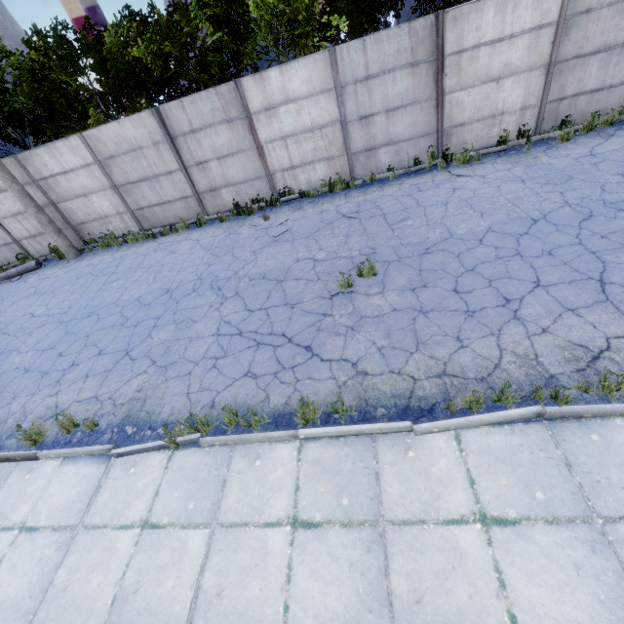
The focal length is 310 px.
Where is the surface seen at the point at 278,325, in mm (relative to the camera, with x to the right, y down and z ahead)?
(-673, 264, 6246)

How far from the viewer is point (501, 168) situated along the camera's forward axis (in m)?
8.88

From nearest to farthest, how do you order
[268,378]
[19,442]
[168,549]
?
[168,549]
[268,378]
[19,442]

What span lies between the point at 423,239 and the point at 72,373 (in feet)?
27.5

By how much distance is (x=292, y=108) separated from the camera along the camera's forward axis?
32.2 feet

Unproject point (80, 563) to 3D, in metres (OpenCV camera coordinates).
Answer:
(-2.85, 3.09, 3.84)

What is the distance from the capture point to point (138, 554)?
373 cm

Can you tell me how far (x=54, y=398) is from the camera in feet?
20.8

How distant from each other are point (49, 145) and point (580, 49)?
54.5ft

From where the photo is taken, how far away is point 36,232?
1320 centimetres

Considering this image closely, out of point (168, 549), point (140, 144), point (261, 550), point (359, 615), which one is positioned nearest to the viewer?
point (359, 615)

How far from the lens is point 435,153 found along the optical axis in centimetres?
988

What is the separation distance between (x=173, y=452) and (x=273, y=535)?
6.71ft

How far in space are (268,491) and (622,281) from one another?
6.14 m

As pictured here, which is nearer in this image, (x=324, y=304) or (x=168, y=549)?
(x=168, y=549)

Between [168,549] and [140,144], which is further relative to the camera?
[140,144]

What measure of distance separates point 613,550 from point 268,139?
1172cm

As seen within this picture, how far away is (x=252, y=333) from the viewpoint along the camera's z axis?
6.25 m

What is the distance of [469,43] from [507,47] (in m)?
1.04

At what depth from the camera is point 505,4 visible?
7836 mm

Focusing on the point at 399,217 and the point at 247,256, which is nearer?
the point at 399,217

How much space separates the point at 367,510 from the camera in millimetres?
3471

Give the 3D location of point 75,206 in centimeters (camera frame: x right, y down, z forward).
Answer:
(-932, -417, 1230)
